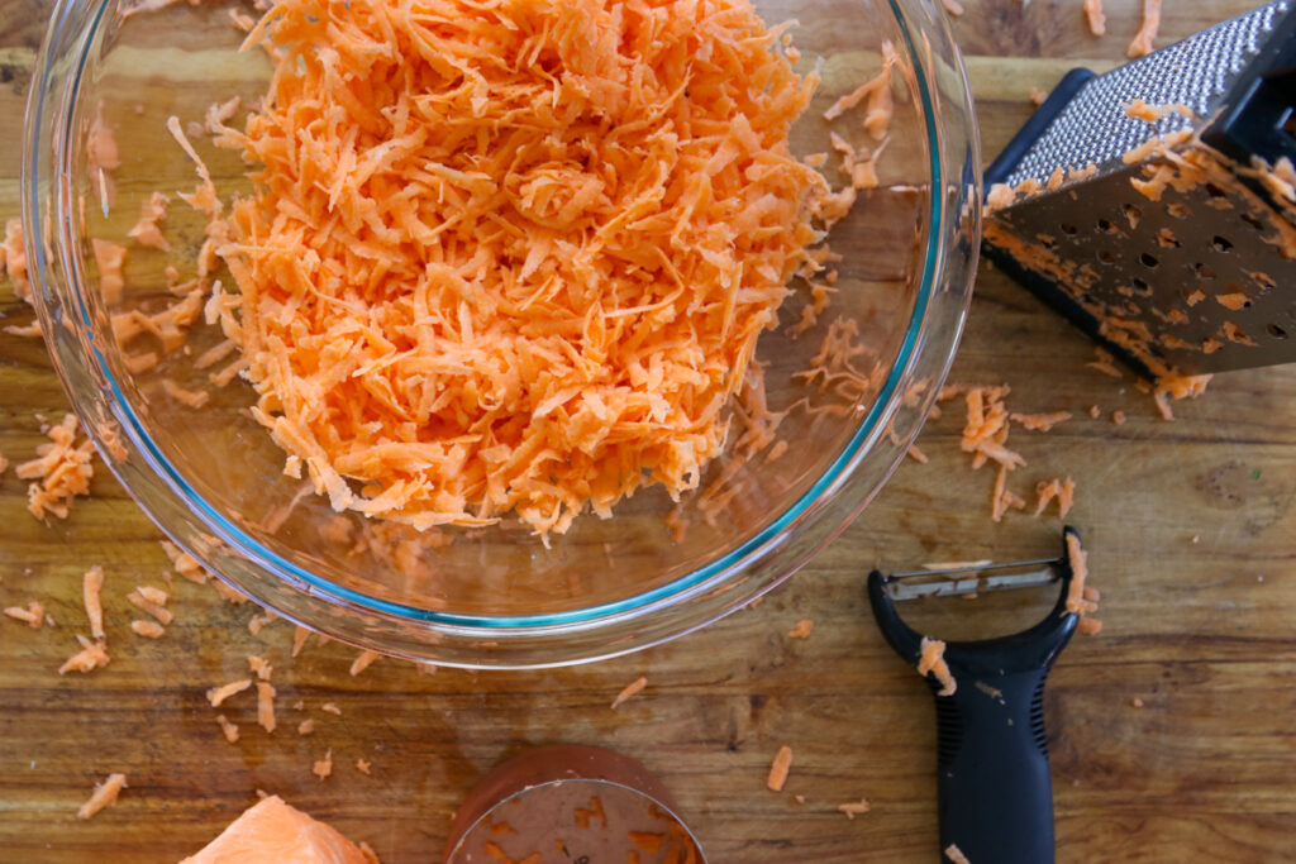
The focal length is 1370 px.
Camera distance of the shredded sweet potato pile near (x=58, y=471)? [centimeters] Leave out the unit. 45.1
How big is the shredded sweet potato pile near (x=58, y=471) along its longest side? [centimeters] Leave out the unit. 3.6
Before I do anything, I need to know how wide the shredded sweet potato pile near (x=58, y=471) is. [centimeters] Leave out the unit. 2.3
